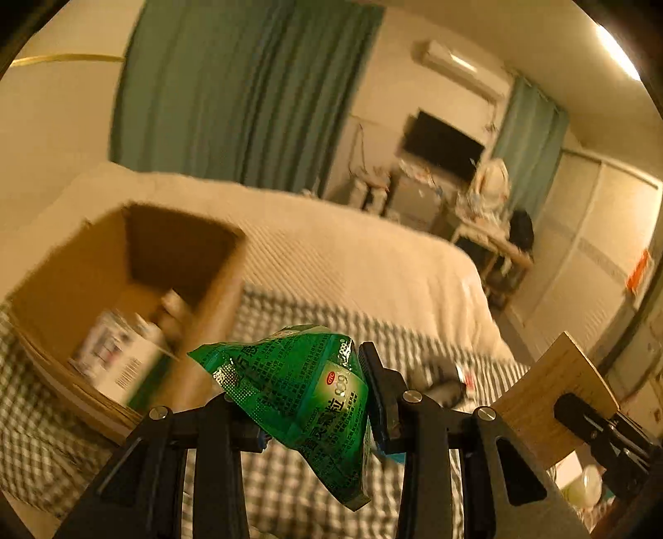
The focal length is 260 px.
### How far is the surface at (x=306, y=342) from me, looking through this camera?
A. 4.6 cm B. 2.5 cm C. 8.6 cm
C

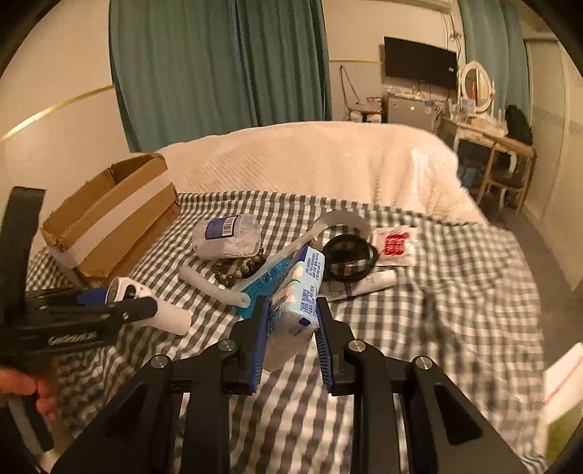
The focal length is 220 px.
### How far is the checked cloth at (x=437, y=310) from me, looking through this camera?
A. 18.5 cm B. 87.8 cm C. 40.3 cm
A

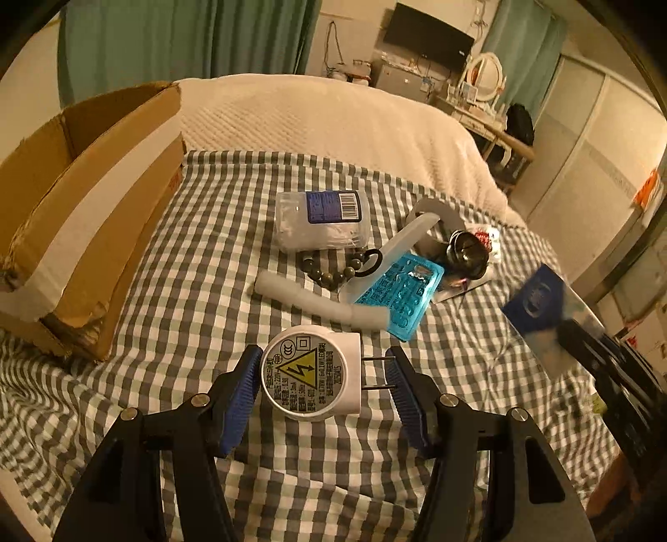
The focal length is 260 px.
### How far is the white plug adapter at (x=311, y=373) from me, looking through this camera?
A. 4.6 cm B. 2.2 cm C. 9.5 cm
C

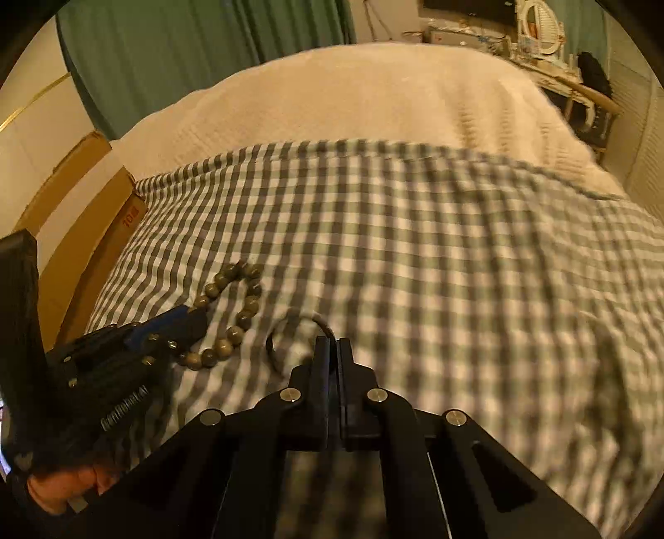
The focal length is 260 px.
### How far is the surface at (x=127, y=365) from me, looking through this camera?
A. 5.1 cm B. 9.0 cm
B

